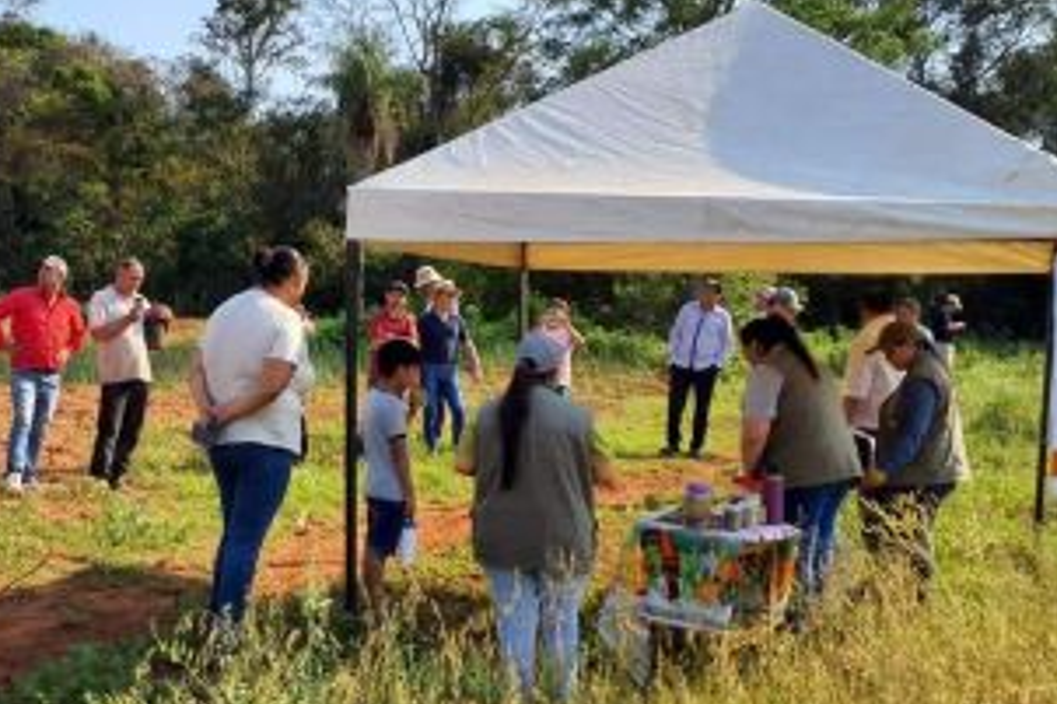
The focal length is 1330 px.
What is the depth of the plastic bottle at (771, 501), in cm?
565.6
